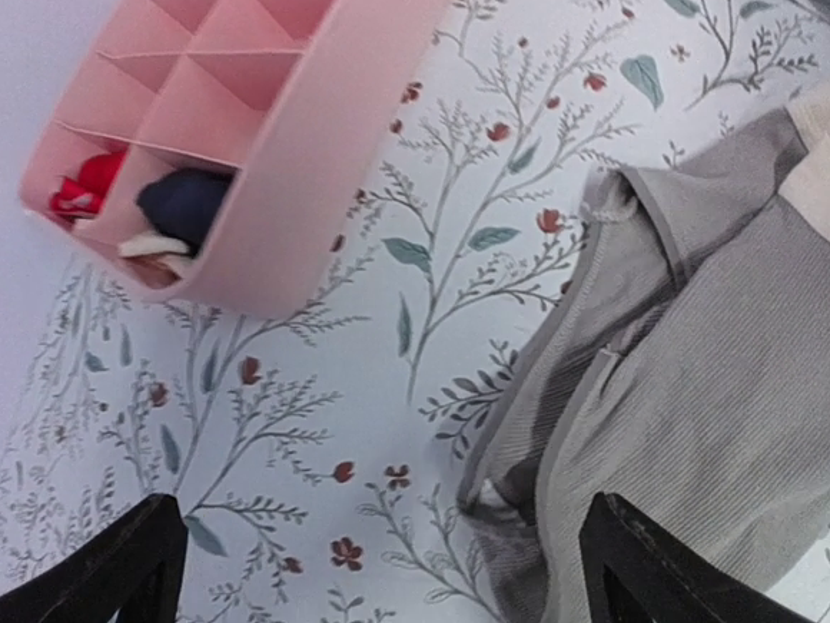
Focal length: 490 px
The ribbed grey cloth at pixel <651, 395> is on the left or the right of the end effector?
right
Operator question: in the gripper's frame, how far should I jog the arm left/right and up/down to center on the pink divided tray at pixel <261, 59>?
left: 60 mm / up: 91 mm
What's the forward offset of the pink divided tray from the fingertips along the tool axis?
179 mm
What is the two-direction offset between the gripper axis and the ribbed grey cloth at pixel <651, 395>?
right: 102 mm / down: 23 mm
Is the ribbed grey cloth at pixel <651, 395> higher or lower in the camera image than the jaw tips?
higher
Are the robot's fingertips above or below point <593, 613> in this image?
above
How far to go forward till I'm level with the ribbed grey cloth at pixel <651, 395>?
67 mm
